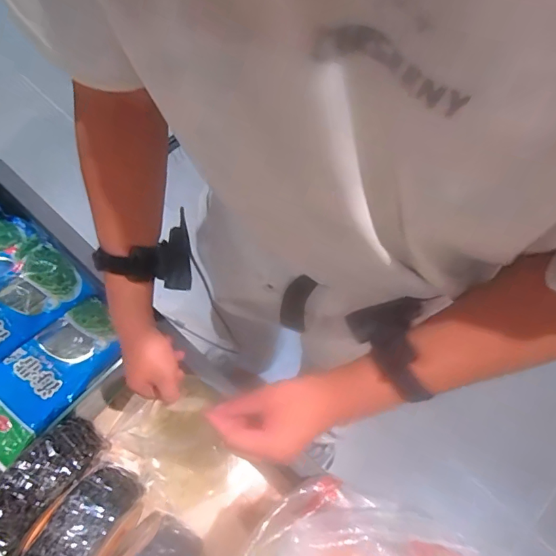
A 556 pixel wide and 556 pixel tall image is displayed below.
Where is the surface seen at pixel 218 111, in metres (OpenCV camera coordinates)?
(-0.042, -0.109, 0.316)

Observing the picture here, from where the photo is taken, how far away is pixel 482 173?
0.276 m

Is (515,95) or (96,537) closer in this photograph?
(515,95)

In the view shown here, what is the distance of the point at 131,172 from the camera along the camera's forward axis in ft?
1.451

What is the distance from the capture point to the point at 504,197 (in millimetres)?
287

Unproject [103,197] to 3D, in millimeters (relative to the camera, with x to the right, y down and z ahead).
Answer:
(-167, -74, 430)

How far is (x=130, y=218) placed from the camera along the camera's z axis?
0.452 metres

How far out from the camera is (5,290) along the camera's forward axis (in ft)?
2.213

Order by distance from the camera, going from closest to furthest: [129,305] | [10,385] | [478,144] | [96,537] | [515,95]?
[515,95]
[478,144]
[129,305]
[96,537]
[10,385]

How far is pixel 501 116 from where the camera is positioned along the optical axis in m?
0.244

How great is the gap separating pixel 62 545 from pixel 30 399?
0.643 feet

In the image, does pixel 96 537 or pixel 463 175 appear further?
pixel 96 537

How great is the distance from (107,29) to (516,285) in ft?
1.126

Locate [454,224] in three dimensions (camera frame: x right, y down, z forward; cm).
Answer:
(11.0, -3.3, 32.7)

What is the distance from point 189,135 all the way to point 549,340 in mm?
308

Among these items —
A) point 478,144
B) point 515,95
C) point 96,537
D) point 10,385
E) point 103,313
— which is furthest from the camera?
point 103,313

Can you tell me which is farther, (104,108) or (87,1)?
(104,108)

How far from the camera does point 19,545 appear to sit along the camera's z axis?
0.525 m

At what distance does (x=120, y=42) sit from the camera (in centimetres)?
29.5

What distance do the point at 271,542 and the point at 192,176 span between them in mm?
489

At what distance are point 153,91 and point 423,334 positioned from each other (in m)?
0.291

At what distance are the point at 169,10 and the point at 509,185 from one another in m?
0.207

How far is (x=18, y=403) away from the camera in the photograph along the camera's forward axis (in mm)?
596
